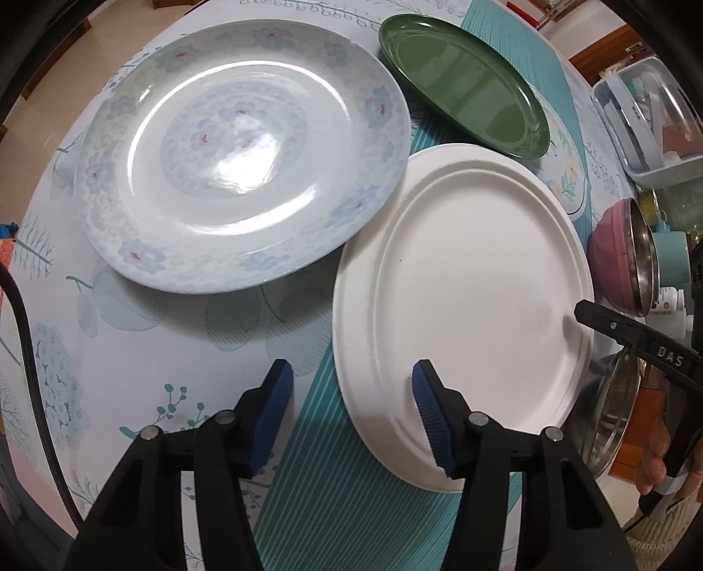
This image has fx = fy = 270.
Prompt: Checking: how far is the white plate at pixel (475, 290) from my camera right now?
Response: Approximately 4.9 inches

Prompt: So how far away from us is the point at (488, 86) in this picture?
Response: Approximately 5.9 inches

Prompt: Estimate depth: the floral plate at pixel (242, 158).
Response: Approximately 4.3 inches

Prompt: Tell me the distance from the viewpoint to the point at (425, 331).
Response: Approximately 4.6 inches

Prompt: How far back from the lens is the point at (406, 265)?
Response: Approximately 4.5 inches

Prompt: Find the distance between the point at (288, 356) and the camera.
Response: Approximately 4.4 inches

